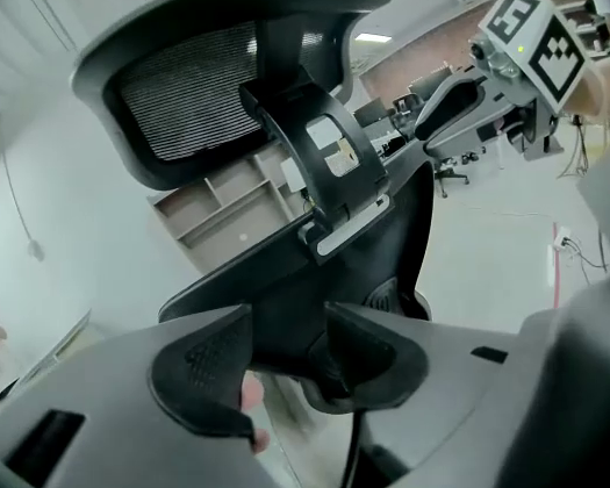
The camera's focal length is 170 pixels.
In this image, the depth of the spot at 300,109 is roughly 0.115m.
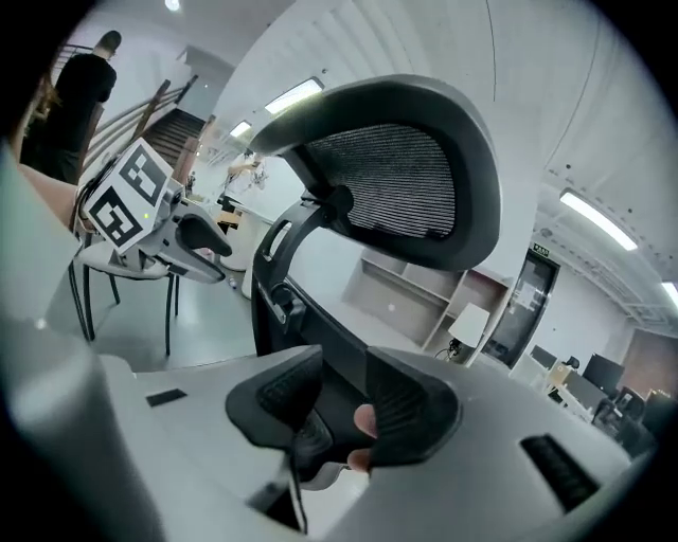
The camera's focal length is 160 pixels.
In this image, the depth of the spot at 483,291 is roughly 0.726m.
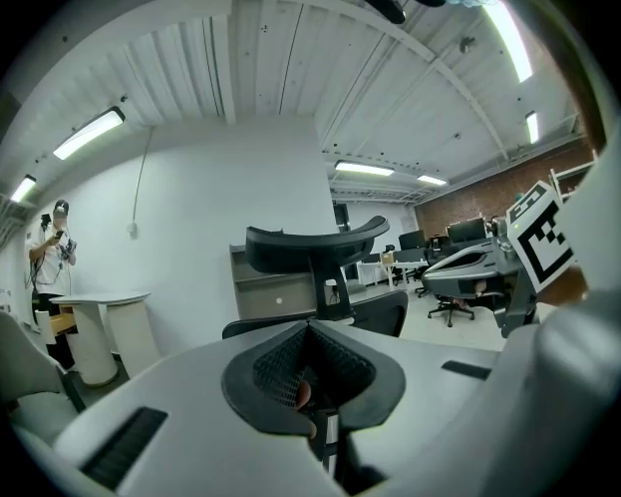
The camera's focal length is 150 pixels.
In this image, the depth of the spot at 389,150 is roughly 2.451m.
